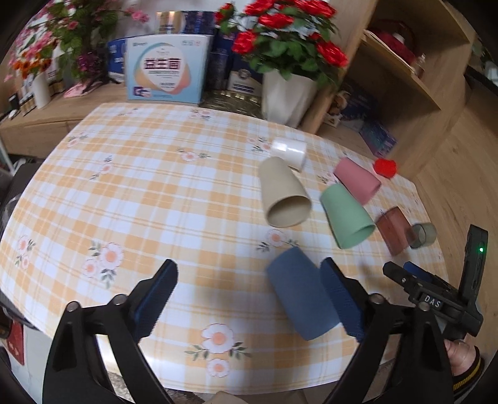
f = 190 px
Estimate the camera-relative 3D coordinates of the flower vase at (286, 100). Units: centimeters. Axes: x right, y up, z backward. [10.5, 29.1, -45.9]
